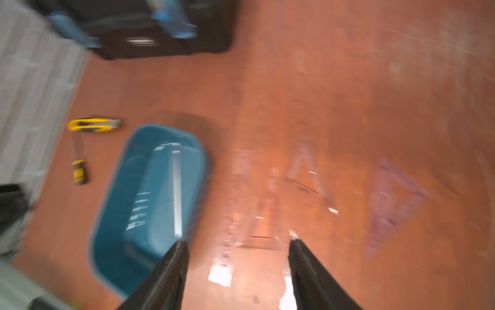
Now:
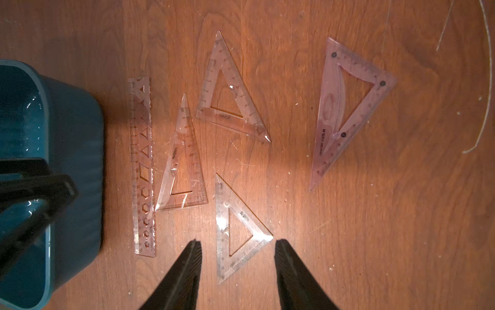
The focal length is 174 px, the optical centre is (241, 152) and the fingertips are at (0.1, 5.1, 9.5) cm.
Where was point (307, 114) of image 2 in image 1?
[364, 201]
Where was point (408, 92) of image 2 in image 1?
[437, 203]
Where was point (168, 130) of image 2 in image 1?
[258, 188]
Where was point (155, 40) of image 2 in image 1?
[259, 130]
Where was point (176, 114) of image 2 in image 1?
[266, 179]
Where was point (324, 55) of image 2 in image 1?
[378, 166]
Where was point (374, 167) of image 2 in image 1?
[415, 251]
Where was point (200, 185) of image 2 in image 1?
[277, 234]
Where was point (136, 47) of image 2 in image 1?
[245, 131]
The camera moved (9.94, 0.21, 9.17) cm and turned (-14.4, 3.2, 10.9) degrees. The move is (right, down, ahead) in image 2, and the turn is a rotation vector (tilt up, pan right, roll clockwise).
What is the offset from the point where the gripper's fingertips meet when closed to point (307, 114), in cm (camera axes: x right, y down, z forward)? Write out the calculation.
Same point in image 1: (364, 201)
Lens distortion: small
Corrected for the turn = (364, 201) rotated by (14.4, -3.2, -10.9) degrees = (350, 134)
Parallax in x = 350 − 307 = 43 px
Pixels from centre = 350 − 241 = 109 px
Depth = (focal length × move right − pixels from centre × move ahead) / parallax = (174 × 9.94 − 109 × 9.17) / 43 = (1729.56 − 999.53) / 43 = 730.03 / 43 = 17.0 cm
Right of the camera ≈ 6.5 cm
Down from the camera ≈ -3.5 cm
From the fingertips = (right, down, depth) − fingertips = (6.5, -3.5, 17.0) − (0.1, 5.1, 9.5) = (6.4, -8.6, 7.5) cm
Between the fingers? no
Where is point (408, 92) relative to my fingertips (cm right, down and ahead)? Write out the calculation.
Same point in image 1: (437, 203)
Lens distortion: small, but non-square pixels can throw off triangulation
Depth by eye ≈ 14.6 cm
Right of the camera ≈ 14.1 cm
Down from the camera ≈ -4.7 cm
From the fingertips = (right, down, depth) − fingertips = (14.1, -4.7, 14.6) − (0.1, 5.1, 9.5) = (14.0, -9.8, 5.1) cm
Between the fingers? no
